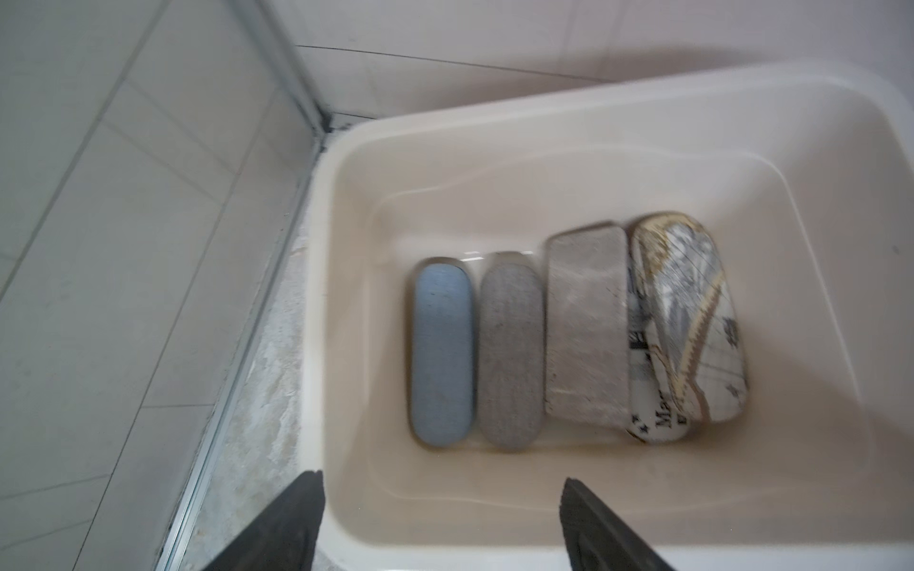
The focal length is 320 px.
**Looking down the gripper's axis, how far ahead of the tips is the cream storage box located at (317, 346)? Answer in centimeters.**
8.0 cm forward.

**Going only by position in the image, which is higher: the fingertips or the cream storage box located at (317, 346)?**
The cream storage box located at (317, 346) is higher in the image.

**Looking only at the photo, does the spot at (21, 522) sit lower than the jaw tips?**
Yes.

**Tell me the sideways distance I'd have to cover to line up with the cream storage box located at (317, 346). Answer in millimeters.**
Something like 68 mm to the left.

